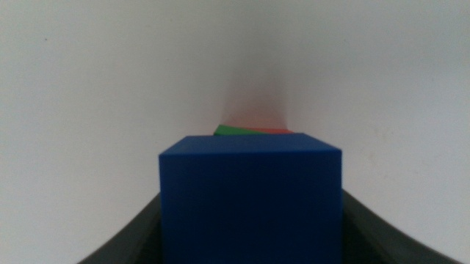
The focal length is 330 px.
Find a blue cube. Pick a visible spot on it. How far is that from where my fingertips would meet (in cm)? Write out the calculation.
Where the fingertips would meet: at (249, 213), depth: about 11.9 cm
Blue cube: at (252, 205), depth: about 9.5 cm
Forward = object depth - fingertip depth = 9.5 - 11.9 = -2.4 cm
Right of the fingertips: about 0.0 cm
Down from the fingertips: about -0.8 cm
Distance = sqrt(forward^2 + right^2 + down^2) = sqrt((-2.4)^2 + 0.0^2 + (-0.8)^2) = 2.5 cm
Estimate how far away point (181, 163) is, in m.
0.095
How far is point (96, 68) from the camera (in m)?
0.239
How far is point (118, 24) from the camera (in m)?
0.237
